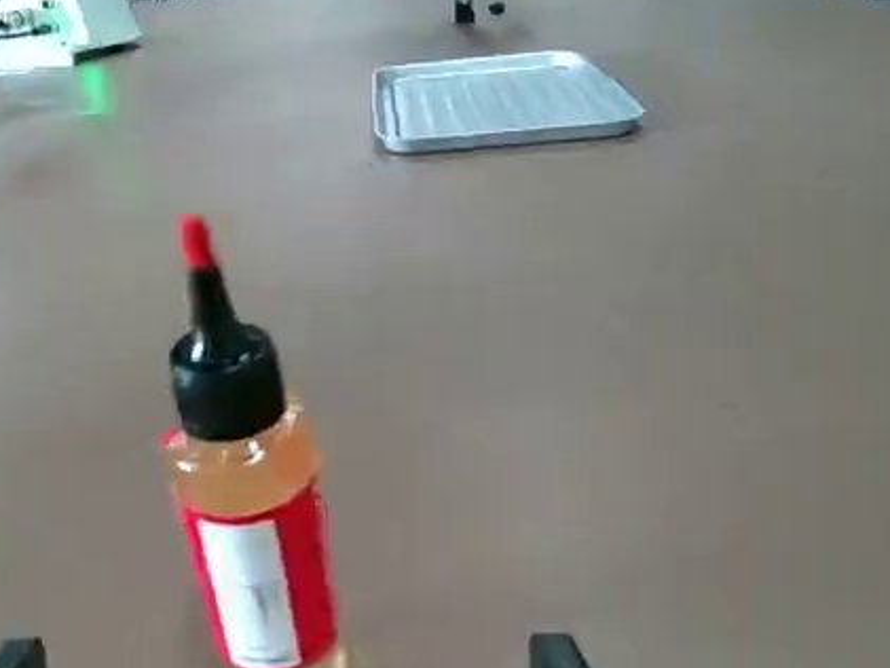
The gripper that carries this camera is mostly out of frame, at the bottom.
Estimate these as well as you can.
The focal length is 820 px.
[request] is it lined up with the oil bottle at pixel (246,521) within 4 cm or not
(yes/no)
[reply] yes
